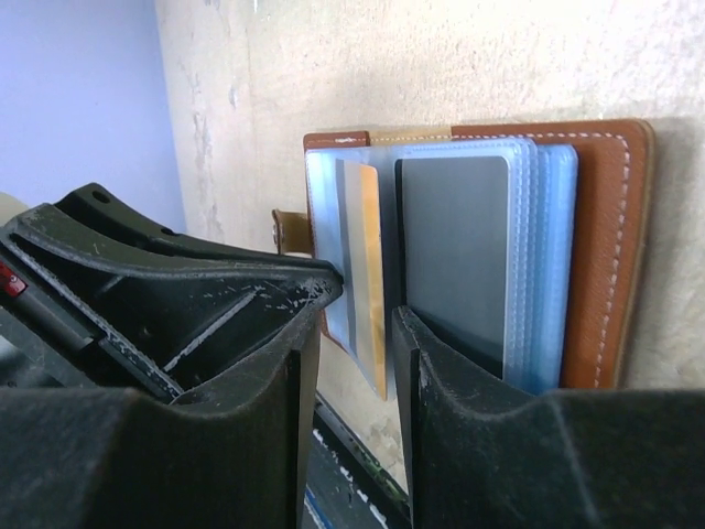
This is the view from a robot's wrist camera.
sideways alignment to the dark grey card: right: 26 millimetres
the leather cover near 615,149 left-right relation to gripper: right
